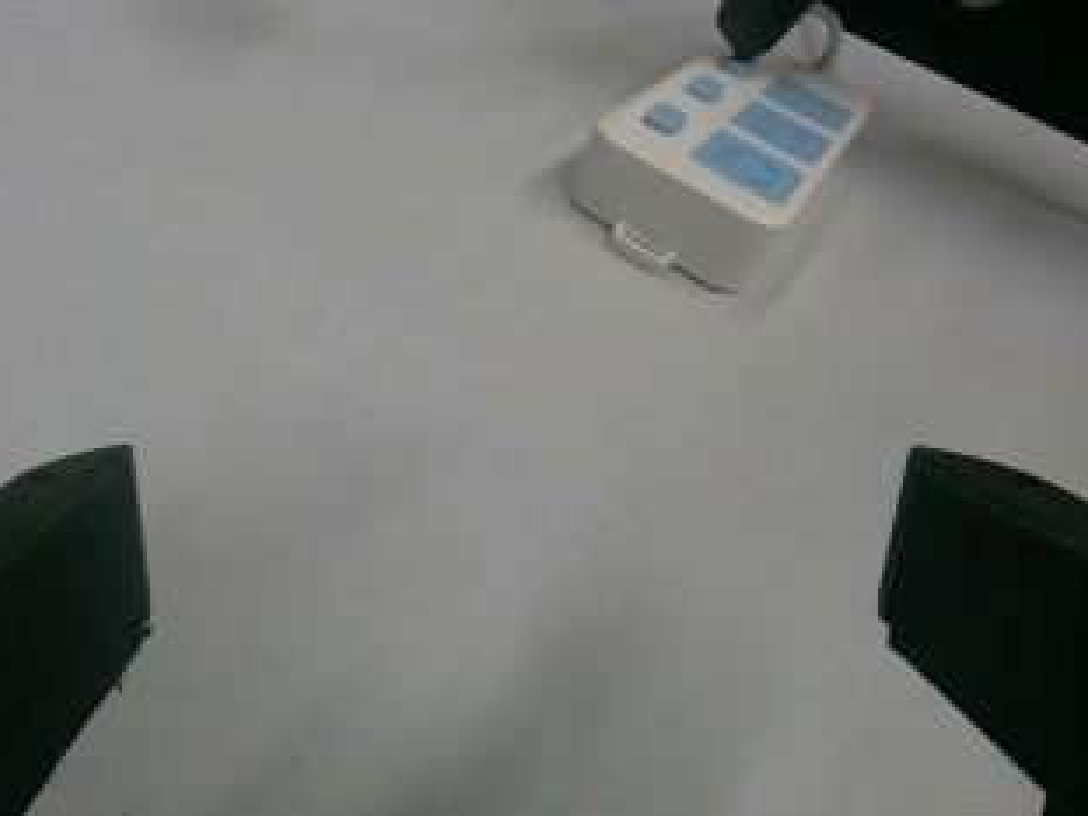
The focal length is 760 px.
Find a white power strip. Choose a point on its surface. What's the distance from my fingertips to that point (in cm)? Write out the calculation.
Where the fingertips would meet: at (513, 464), depth ≈ 11.2 cm
White power strip: at (708, 155), depth ≈ 25.2 cm
Ahead = object depth - fingertip depth = 25.2 - 11.2 = 14.0 cm
Right of the fingertips ≈ 7.9 cm
Down from the fingertips ≈ -9.4 cm
Straight-line distance = sqrt(ahead^2 + right^2 + down^2) = sqrt(14.0^2 + 7.9^2 + (-9.4)^2) = 18.6 cm
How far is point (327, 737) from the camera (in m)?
0.13
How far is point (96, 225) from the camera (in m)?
0.20
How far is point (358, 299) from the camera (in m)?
0.21
